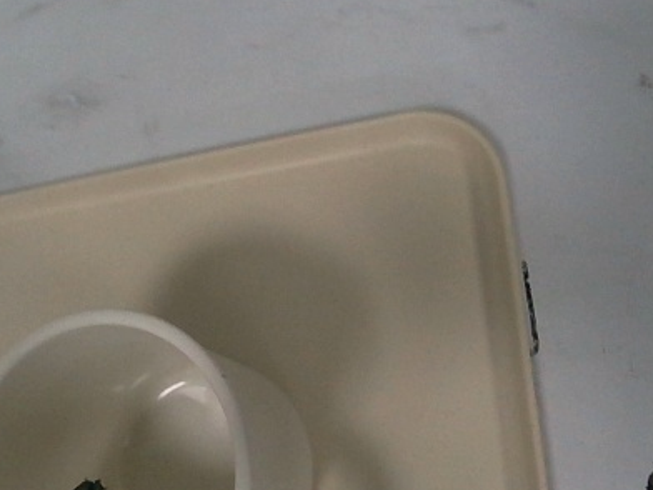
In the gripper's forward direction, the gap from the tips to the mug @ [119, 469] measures 132 mm.
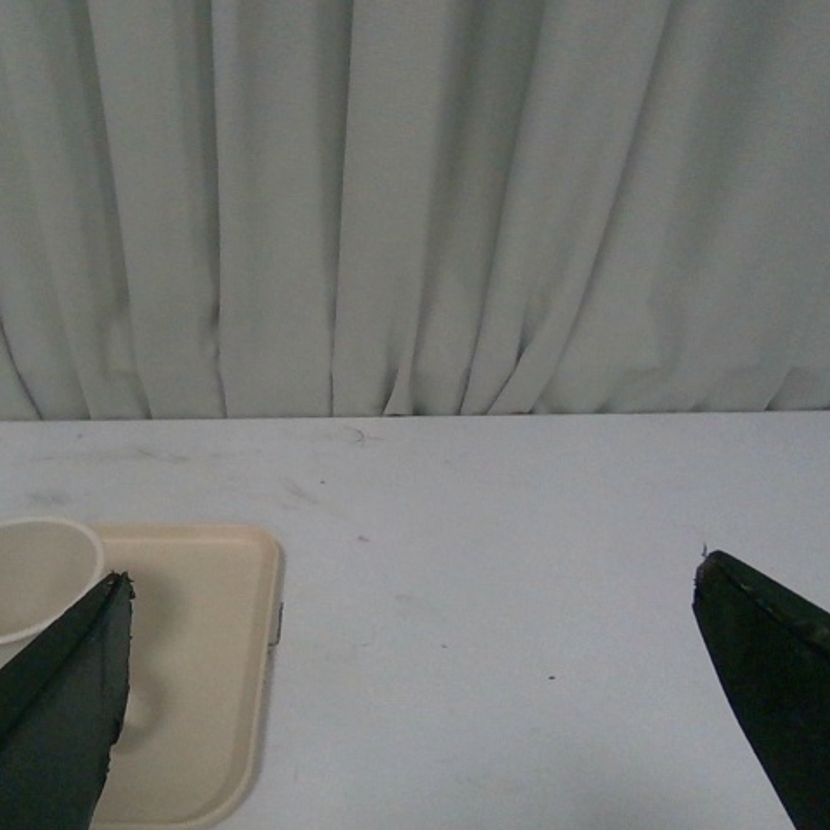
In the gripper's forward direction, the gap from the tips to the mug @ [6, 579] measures 220 mm.
